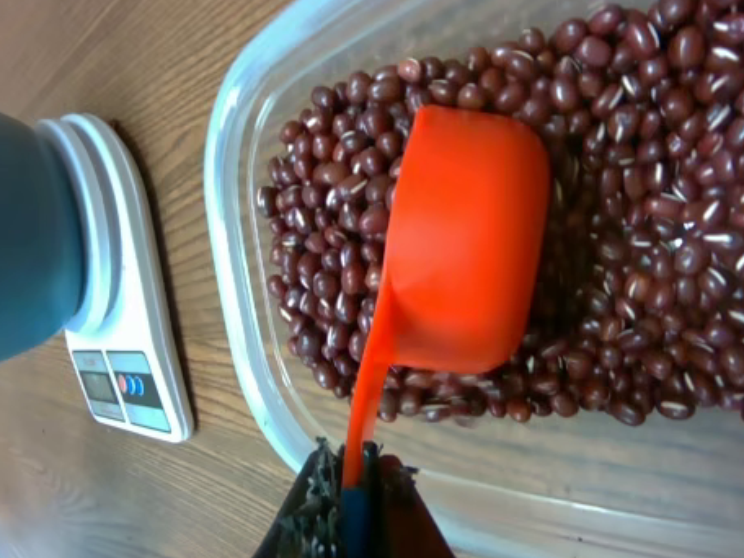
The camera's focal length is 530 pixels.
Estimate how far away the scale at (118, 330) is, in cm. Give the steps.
Actual size ~ 21.4 cm
Edge pixels: (73, 115), (140, 434)
Apparent size = sqrt((140 - 73)**2 + (434 - 115)**2) = 326 px
Distance = focal length * actual size / apparent size = 530 * 21.4 / 326 = 34.8 cm
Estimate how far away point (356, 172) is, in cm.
13.5
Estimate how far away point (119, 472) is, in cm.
44.5
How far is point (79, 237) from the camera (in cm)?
30.7
